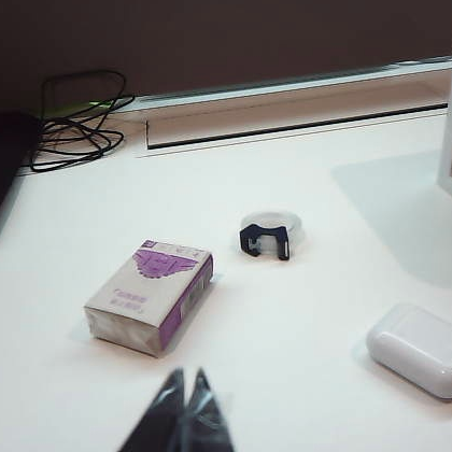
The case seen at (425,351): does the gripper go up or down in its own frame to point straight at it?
down
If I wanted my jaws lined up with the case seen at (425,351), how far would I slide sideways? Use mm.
right: 106 millimeters
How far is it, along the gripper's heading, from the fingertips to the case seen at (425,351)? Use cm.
approx. 12 centimeters
